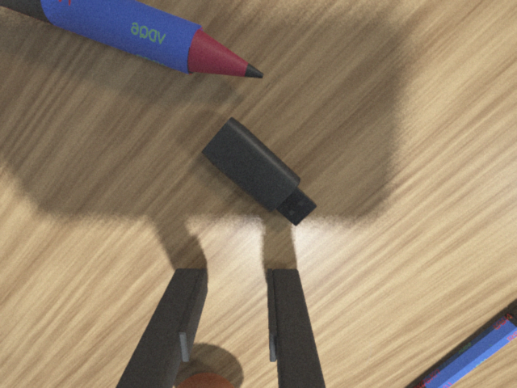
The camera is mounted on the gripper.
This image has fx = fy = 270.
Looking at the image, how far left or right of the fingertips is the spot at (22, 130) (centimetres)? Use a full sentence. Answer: Measured sideways from the fingers, the position of the spot at (22, 130) is 8.3 cm to the left.
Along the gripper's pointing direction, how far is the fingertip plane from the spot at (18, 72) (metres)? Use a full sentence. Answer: Along where the gripper points, the separation between its tips and the spot at (18, 72) is 0.005 m.
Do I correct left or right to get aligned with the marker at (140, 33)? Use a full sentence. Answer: For alignment with the marker at (140, 33), the direction of travel is left.
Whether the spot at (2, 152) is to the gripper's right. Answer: no
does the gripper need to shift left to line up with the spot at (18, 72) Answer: yes
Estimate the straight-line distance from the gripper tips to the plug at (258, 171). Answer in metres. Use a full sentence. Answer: From the end effector fingertips to the plug at (258, 171) it is 0.052 m.
